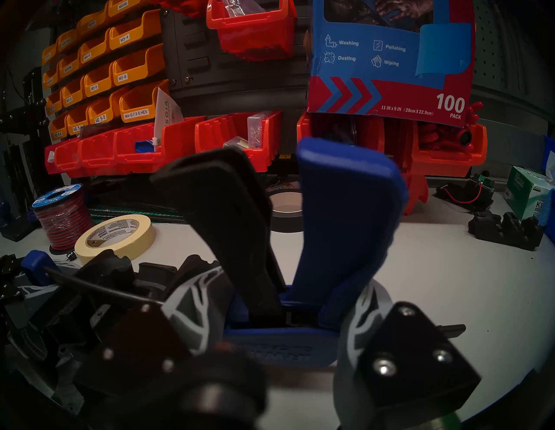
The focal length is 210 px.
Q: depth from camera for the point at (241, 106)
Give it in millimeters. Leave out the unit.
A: 430
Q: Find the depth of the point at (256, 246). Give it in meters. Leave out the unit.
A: 0.067
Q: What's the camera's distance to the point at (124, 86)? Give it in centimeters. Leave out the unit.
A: 40.6
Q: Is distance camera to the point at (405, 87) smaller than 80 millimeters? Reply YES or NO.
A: NO
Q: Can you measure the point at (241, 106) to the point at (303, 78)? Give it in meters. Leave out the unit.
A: 0.138
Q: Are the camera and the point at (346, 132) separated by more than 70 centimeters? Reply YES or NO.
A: NO
